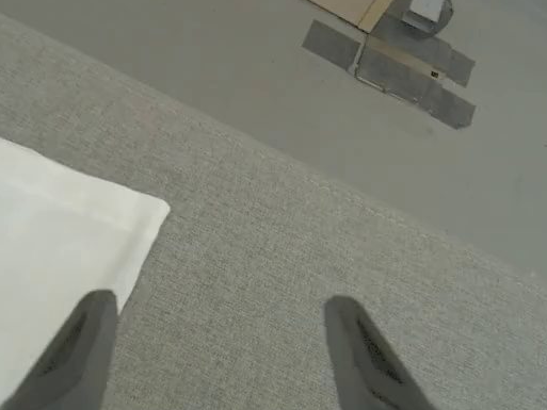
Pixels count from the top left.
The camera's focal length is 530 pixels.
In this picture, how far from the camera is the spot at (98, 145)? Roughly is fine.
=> 23 cm or so.
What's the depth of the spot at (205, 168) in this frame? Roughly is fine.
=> Looks like 25 cm.
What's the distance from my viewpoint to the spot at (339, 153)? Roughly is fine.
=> Roughly 71 cm from the viewpoint.
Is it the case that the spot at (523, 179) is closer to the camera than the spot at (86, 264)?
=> nope
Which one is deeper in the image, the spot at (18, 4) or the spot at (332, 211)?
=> I'd go with the spot at (18, 4).
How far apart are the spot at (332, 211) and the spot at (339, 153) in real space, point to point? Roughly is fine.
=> 45 cm or so.
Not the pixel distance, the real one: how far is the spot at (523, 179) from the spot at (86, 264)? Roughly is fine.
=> Roughly 72 cm.
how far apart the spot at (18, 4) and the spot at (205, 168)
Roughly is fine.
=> roughly 55 cm
